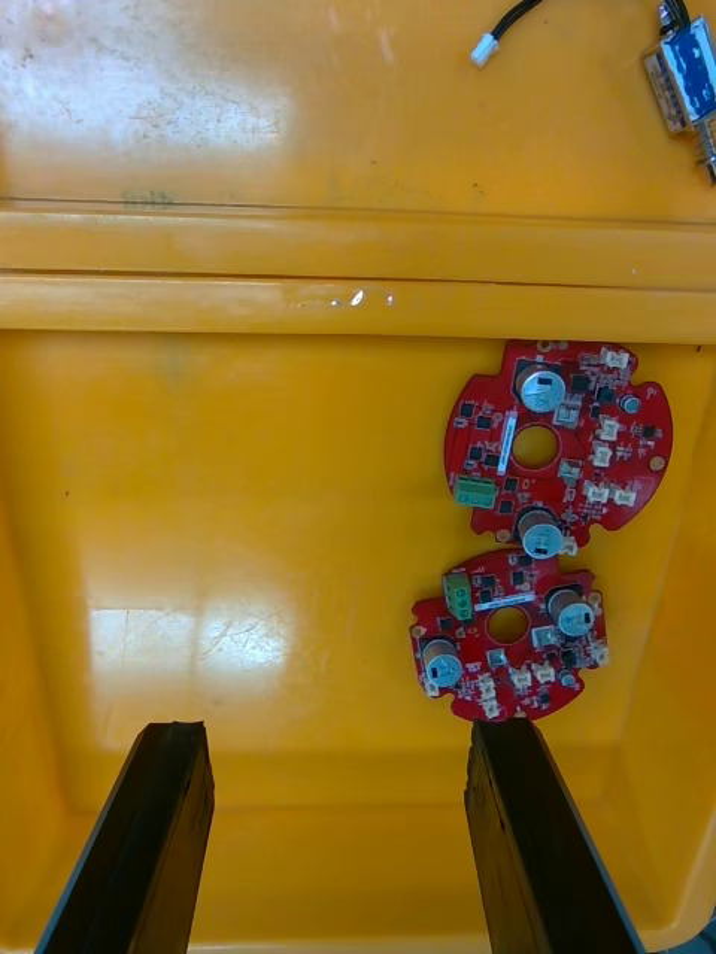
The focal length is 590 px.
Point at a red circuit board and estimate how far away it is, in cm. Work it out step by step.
Location: (612, 449)
Edge pixels: (445, 442), (670, 450)
Span in pixels = √((670 − 445)² + (450 − 442)²) = 225 px
Real span ≈ 9.1 cm
Distance from the camera = focal length × real span ÷ span in pixels = 590 × 9.1 ÷ 225 = 23.9 cm
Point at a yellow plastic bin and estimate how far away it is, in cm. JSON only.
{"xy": [242, 474], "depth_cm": 25.2}
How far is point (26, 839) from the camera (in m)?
0.287
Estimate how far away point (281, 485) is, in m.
0.255
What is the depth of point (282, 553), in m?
0.267
